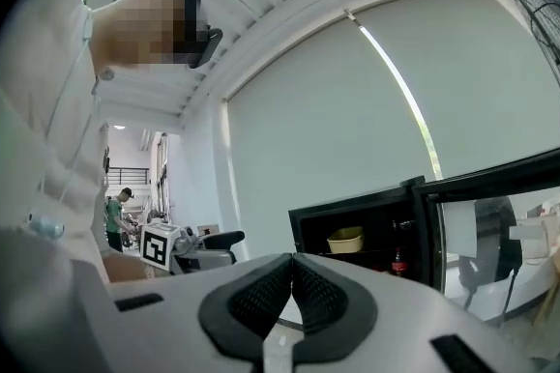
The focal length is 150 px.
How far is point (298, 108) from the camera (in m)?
1.143
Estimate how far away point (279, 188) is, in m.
1.277
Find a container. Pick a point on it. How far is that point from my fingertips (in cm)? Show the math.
Where the fingertips would meet: at (286, 254), depth ≈ 10.7 cm
Container: at (346, 241), depth ≈ 43.0 cm
Ahead = object depth − fingertip depth = 43.0 − 10.7 = 32.3 cm
Right of the fingertips ≈ 16.9 cm
Down from the fingertips ≈ 12.2 cm
Total distance = √(ahead² + right² + down²) = √(32.3² + 16.9² + 12.2²) = 38.4 cm
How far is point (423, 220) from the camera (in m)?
0.230
